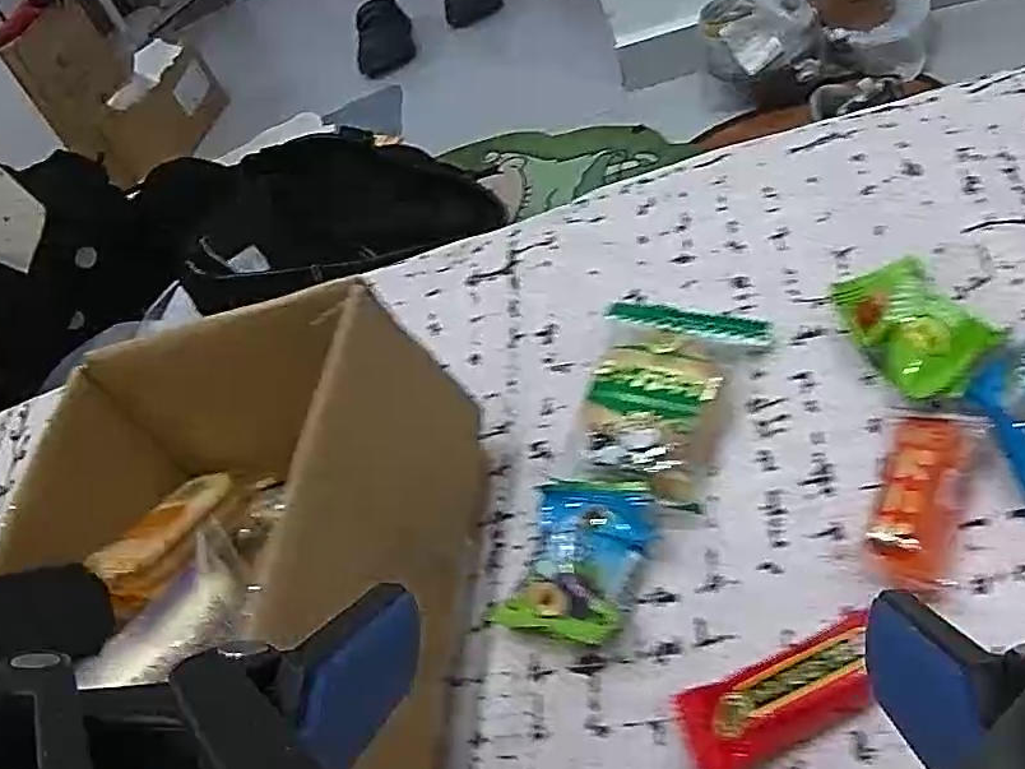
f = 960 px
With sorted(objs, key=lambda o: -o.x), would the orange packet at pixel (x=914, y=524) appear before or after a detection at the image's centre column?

before

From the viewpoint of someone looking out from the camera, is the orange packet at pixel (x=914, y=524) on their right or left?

right

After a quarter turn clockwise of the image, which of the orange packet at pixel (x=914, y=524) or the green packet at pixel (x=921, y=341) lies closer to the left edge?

the orange packet

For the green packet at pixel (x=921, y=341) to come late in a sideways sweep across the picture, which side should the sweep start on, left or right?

left

